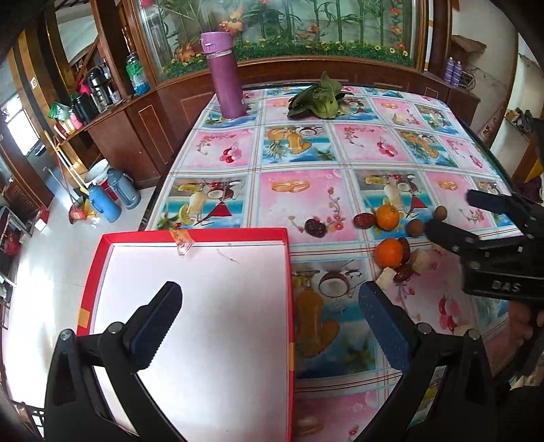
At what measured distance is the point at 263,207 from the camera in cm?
28.0

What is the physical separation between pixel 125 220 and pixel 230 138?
1.394 m

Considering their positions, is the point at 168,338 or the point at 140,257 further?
the point at 140,257

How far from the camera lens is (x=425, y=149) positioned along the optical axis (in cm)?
32.6

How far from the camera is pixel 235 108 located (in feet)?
1.416

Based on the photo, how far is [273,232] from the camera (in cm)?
21.6

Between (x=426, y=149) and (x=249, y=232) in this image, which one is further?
(x=426, y=149)

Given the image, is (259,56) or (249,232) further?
(259,56)

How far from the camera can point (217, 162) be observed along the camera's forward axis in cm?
34.9

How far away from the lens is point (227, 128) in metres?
0.420

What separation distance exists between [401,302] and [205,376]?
8.44 inches

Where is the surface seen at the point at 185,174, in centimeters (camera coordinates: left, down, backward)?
(14.2, -8.5, -32.8)

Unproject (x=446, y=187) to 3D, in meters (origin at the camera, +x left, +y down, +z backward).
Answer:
(-0.308, -0.063, -0.265)

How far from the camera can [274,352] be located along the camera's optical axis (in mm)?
165

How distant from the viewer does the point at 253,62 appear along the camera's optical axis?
3.079ft

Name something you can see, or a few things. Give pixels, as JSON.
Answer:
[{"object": "painted glass panel", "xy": [289, 27]}]

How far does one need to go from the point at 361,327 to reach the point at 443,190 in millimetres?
273

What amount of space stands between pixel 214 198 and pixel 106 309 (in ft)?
0.739
